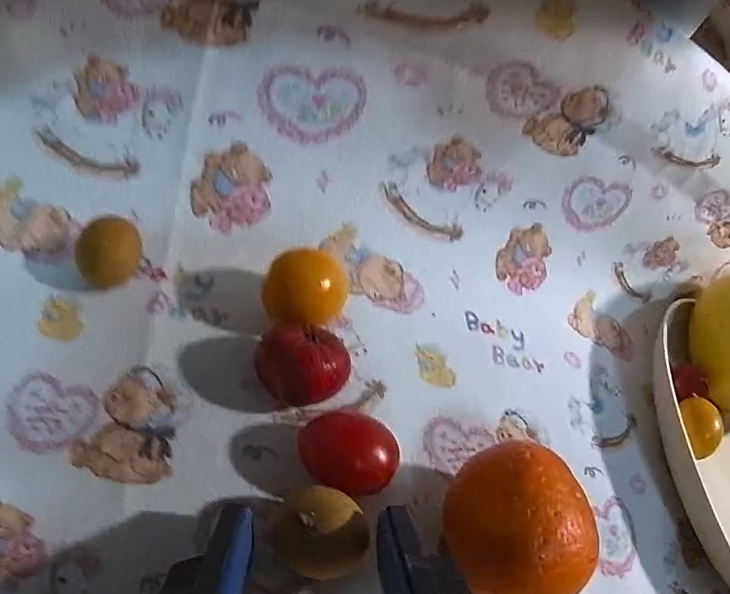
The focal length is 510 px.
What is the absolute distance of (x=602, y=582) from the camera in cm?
15.0

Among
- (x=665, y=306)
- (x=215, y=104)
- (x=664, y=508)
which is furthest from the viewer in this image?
(x=665, y=306)

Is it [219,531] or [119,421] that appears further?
[119,421]

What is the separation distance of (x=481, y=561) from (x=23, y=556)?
0.119 metres

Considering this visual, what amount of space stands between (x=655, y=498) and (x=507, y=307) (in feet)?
0.365

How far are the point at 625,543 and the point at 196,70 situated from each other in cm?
23.4

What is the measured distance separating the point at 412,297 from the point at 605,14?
0.137 meters

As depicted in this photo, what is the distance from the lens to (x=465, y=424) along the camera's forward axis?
0.570ft

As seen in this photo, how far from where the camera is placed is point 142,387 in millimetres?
139

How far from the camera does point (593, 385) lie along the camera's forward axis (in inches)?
8.52

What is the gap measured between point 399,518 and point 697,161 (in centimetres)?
20.4

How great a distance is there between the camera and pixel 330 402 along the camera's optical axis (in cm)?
15.9

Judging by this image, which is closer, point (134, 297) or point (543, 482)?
point (543, 482)

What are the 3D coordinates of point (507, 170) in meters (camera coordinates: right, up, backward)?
(0.059, 0.053, -0.199)

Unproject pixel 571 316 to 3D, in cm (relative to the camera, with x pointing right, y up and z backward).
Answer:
(10.4, -0.6, -23.9)

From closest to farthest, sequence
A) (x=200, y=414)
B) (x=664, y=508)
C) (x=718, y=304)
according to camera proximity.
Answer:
(x=200, y=414), (x=664, y=508), (x=718, y=304)

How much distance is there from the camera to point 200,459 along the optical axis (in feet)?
0.430

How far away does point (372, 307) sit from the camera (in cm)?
19.4

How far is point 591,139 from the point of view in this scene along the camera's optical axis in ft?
0.613

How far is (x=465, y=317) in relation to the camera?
21.1cm

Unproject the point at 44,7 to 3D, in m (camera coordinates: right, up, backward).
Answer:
(-0.097, 0.100, -0.120)

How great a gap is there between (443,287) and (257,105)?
0.105m

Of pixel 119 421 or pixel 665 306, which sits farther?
pixel 665 306
